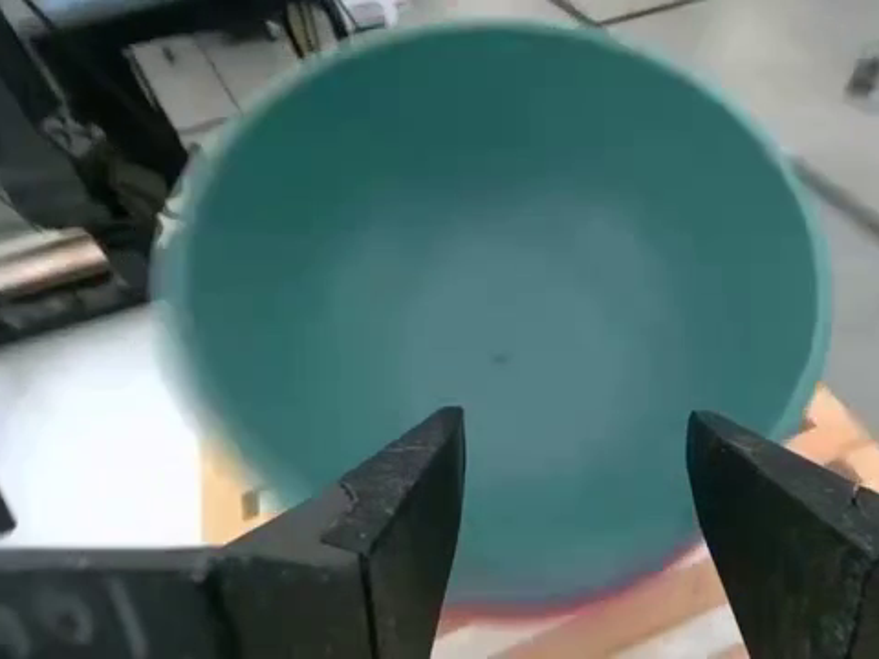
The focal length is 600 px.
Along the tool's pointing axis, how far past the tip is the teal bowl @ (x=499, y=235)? Around 11.7 cm to go.
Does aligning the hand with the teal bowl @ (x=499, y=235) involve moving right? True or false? false
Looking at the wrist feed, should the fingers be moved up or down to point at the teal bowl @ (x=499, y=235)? Move up in the image.
